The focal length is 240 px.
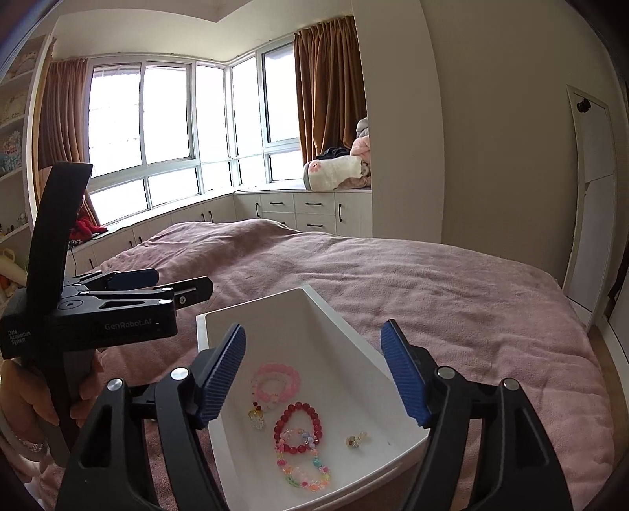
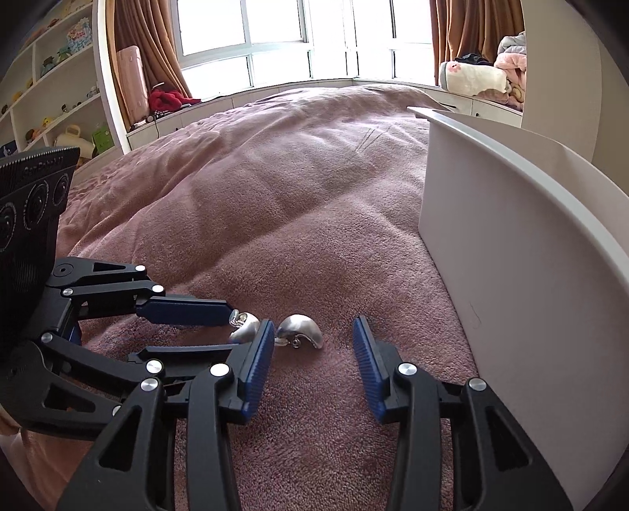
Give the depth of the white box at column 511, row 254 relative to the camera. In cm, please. 6.9
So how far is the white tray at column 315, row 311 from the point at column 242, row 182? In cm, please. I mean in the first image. 294.4
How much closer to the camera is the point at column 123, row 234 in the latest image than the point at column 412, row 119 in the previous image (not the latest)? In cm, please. 73.8
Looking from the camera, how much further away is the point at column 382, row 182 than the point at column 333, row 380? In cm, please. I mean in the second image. 12.0
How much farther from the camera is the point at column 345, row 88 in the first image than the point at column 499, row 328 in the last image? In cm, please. 157.1
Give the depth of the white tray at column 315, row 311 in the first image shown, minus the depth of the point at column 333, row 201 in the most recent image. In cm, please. 13.4
